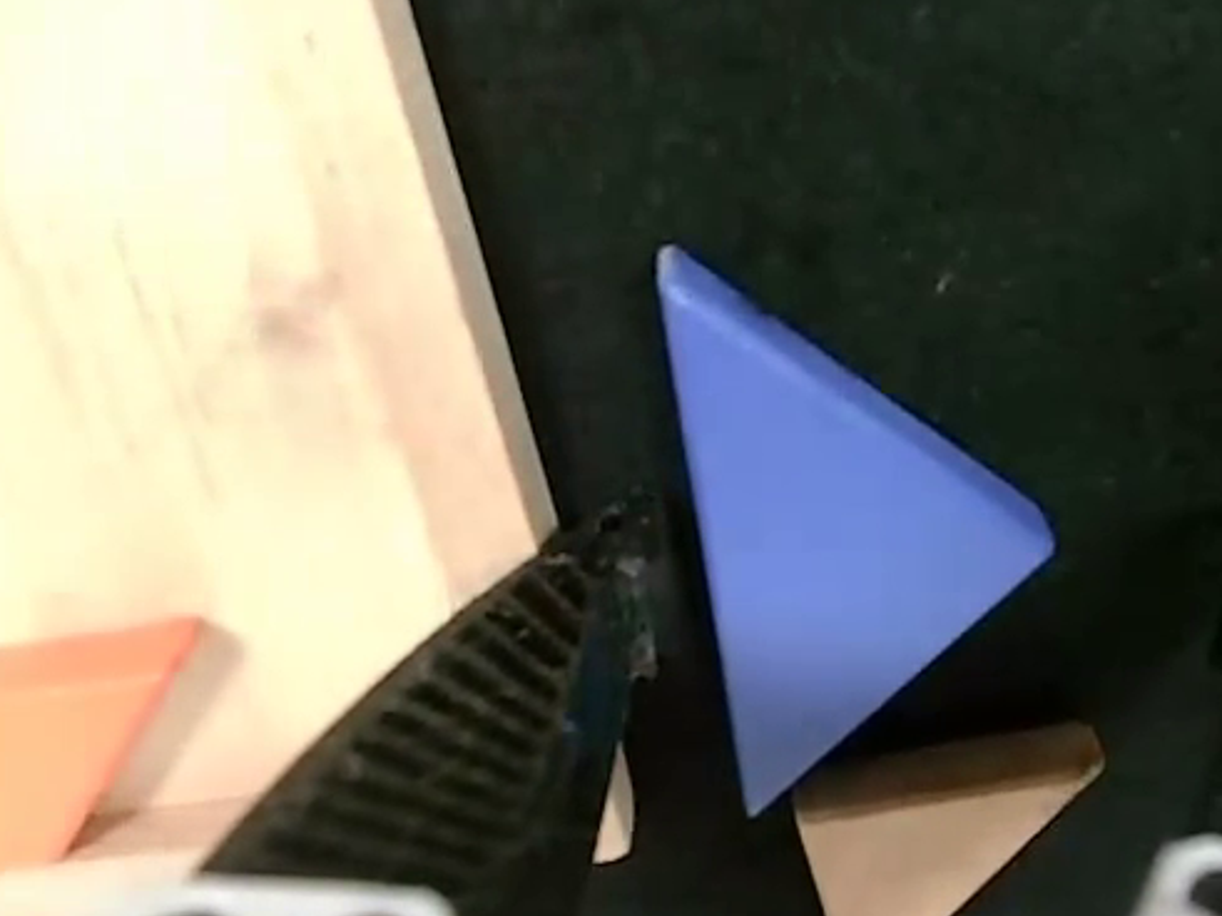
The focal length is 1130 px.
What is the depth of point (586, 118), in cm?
10.3
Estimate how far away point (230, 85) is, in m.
0.10
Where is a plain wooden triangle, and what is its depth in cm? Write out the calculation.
Location: (922, 852)
Opposite edges: (817, 890), (1054, 814)
Size in pixels = sqrt((1054 - 817)**2 + (890 - 814)**2) = 249 px
Physical size ~ 3.0 cm
Distance from the camera = focal length * physical size / size in pixels = 1130 * 3.0 / 249 = 13.6 cm
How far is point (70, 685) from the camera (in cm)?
11.9
